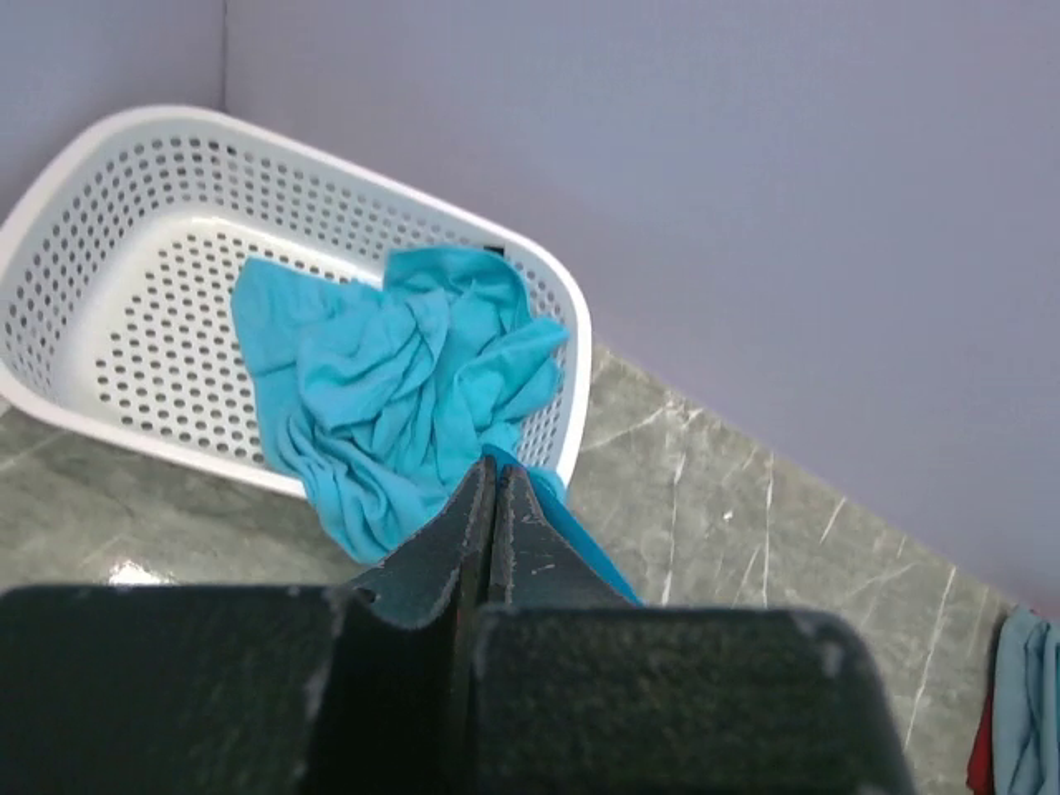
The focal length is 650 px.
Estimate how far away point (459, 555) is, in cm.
9.1
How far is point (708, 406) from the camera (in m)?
0.618
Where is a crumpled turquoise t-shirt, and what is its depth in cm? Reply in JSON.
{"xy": [398, 390], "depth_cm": 44.6}
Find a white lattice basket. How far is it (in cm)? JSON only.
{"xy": [116, 183], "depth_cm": 42.5}
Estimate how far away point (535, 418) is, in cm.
49.2
